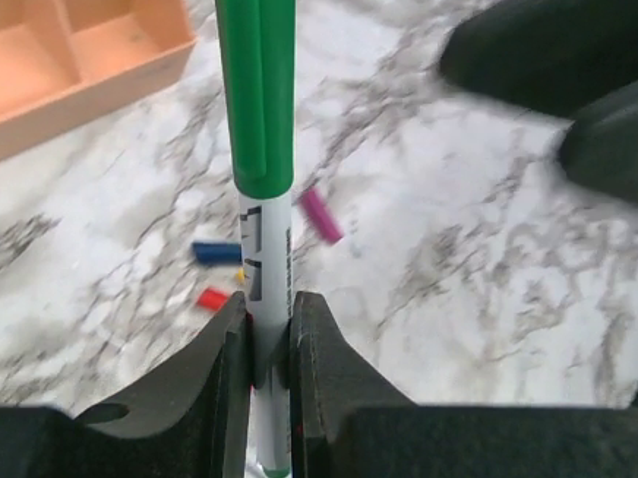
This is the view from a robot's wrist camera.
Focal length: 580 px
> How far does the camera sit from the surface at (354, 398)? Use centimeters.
About 8.0 cm.
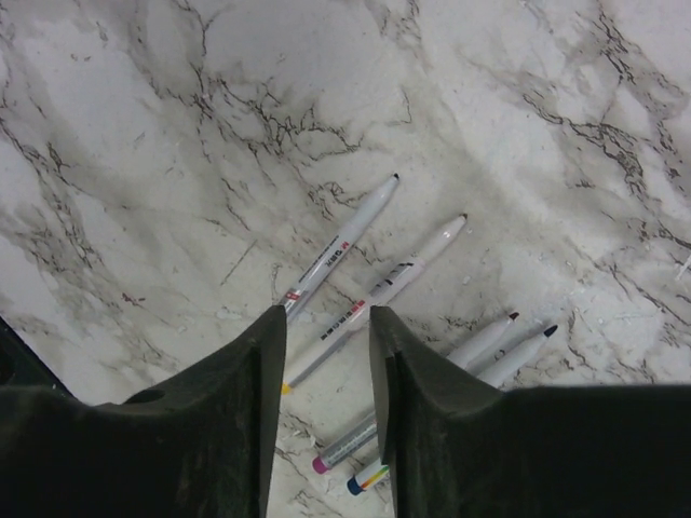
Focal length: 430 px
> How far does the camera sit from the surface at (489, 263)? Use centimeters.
About 20.1 cm.
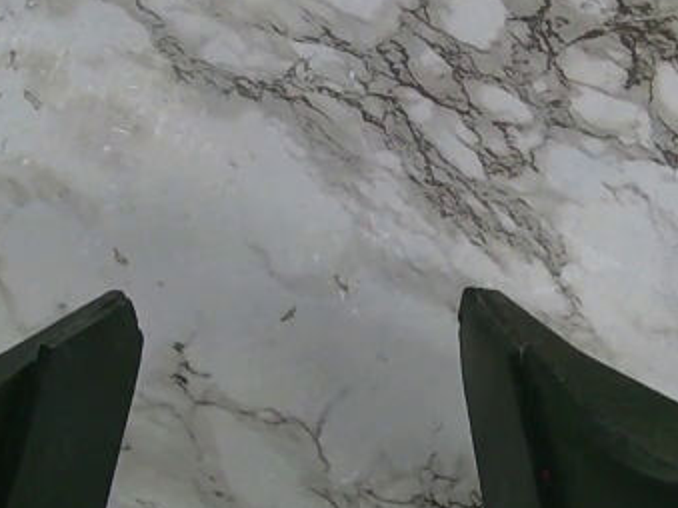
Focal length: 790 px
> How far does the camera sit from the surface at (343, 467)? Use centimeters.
About 26.3 cm.
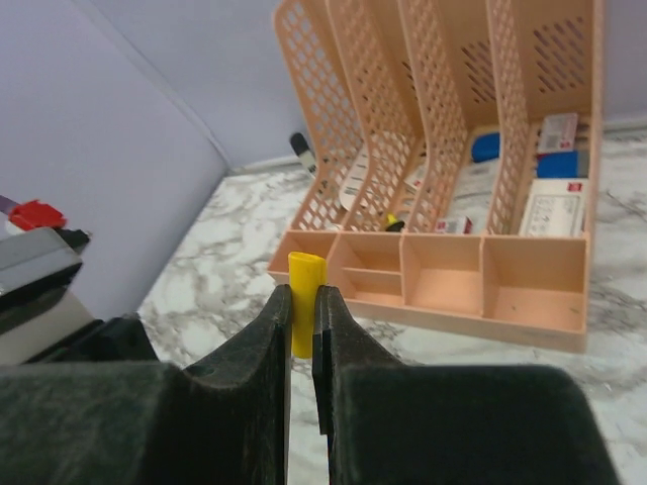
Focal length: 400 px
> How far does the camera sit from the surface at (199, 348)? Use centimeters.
About 58.3 cm.
